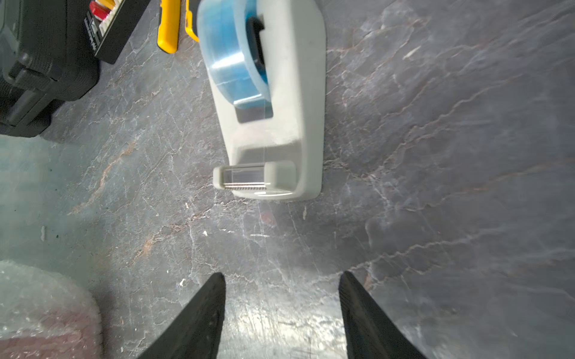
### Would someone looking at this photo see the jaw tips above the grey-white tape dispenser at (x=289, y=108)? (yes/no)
no

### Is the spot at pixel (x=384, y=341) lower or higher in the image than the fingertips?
lower

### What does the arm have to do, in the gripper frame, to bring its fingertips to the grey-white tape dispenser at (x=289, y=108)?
right 0.2 centimeters, up 7.0 centimeters, forward 4.1 centimeters

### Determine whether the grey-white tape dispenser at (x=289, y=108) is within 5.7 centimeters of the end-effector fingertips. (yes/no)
no

